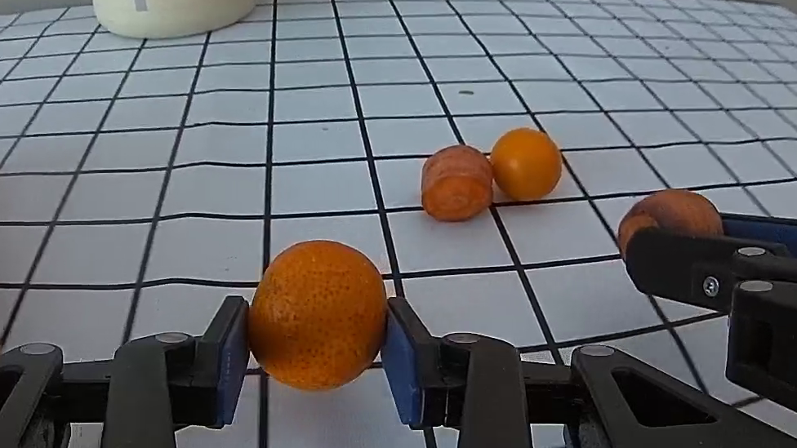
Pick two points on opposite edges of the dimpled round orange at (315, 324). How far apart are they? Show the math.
Real size ~ 3.6 cm
Edge pixels: (293, 386), (345, 245)
Apparent size = sqrt((345 - 293)**2 + (386 - 245)**2) = 150 px
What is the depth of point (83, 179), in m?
0.28
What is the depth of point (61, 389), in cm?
8.7
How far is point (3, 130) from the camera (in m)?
0.33
